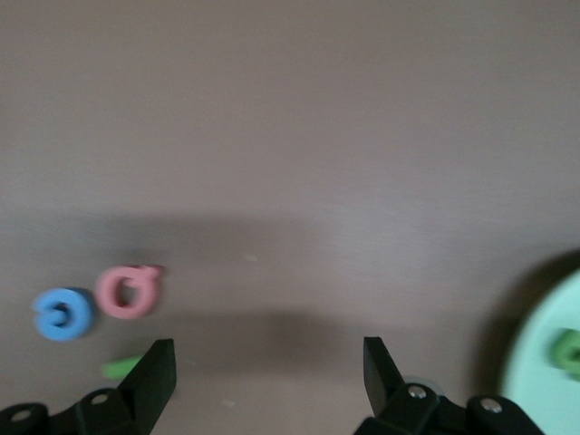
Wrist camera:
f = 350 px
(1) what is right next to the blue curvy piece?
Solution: the pink letter-like piece
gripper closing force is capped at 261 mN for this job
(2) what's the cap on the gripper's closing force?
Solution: the closing force is capped at 261 mN.
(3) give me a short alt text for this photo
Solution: a black gripper above a plain grey surface with colourful foam-like characters and part of a mint dish.
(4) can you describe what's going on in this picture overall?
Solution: a dark two-fingered gripper is hovering over a mostly bare, greyish surface. a few colourful pieces shaped like letters or numbers are on the left, in blue, pink and green. on the right edge there's part of a round pale green dish with a green piece on it.
(5) The surface at (526, 404): more than 0.4m from the lens or not? Return a boolean.
Solution: False
